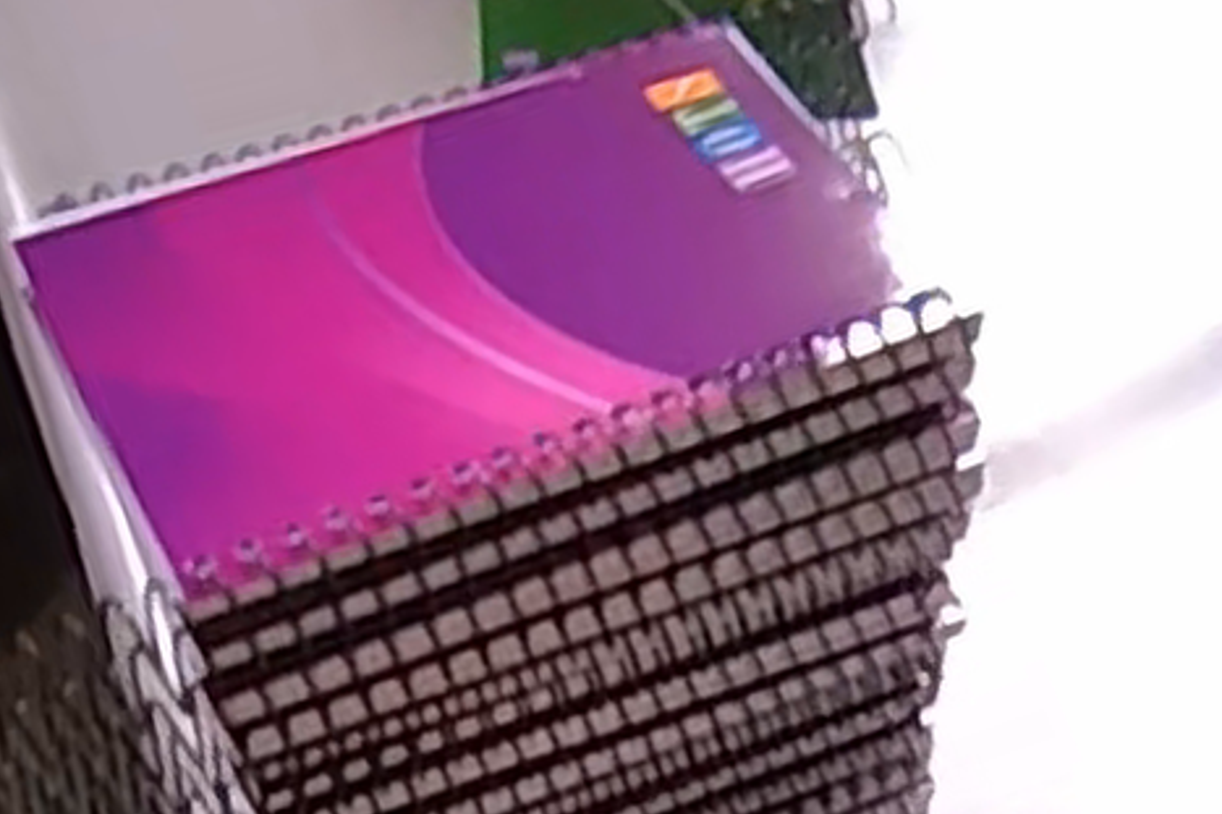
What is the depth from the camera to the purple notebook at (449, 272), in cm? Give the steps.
Edge pixels: (85, 417), (824, 138)
Physical span parallel to the image plane ≈ 12.5 cm
Span in the image = √((824 - 85)² + (417 - 138)²) = 790 px
Focal length ≈ 1970 px
Distance = focal length × physical span / span in the image = 1970 × 12.5 / 790 = 31.2 cm
